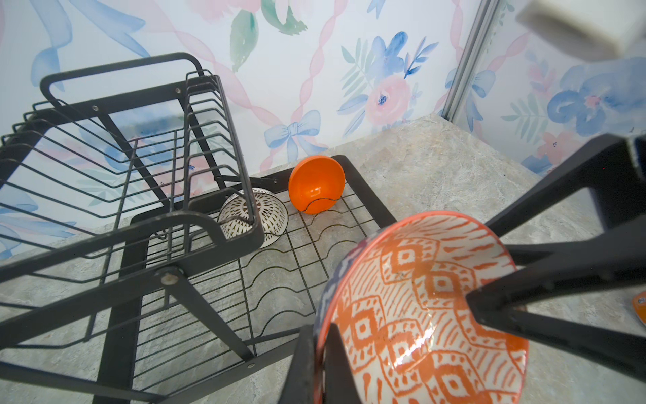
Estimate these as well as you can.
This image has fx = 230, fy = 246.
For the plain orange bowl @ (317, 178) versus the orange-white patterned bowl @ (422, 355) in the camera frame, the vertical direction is up.
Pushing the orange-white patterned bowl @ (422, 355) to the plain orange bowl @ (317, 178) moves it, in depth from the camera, farther
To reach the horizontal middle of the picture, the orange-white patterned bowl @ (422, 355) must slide left.
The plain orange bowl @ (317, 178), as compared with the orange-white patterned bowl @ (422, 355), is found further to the left in the image.
